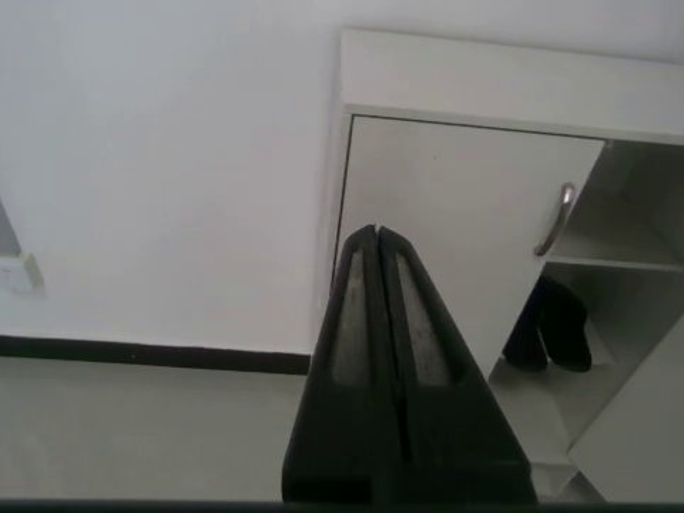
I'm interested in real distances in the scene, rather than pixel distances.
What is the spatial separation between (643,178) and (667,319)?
0.701 ft

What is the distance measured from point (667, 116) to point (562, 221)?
14.0 centimetres

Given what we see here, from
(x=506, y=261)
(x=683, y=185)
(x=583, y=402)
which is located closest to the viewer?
(x=506, y=261)

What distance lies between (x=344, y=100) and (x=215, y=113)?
332mm

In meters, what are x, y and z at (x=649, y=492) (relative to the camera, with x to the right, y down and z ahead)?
(0.449, 0.345, 0.671)

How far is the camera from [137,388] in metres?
0.936

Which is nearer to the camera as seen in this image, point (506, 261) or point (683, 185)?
point (506, 261)

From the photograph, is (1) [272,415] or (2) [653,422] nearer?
(2) [653,422]

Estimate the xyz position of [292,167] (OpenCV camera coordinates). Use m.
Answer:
(-0.075, -0.133, 0.698)

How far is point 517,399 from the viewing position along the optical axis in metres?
0.883

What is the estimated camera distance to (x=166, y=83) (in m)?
0.619

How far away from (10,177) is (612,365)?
97.3cm

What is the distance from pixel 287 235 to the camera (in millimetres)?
776

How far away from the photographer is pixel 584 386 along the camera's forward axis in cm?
78.5

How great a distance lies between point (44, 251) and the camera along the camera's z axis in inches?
31.10

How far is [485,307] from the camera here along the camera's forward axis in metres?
0.540

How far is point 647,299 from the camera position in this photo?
662 millimetres

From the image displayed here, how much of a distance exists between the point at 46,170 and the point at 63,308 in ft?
1.003

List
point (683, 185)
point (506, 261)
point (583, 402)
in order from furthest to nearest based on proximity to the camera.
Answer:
point (583, 402) → point (683, 185) → point (506, 261)

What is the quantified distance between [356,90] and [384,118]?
0.129ft

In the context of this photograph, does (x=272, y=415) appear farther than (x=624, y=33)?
Yes

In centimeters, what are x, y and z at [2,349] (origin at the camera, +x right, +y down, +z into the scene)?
(-70.0, 19.2, 93.8)

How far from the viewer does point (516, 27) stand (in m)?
0.588
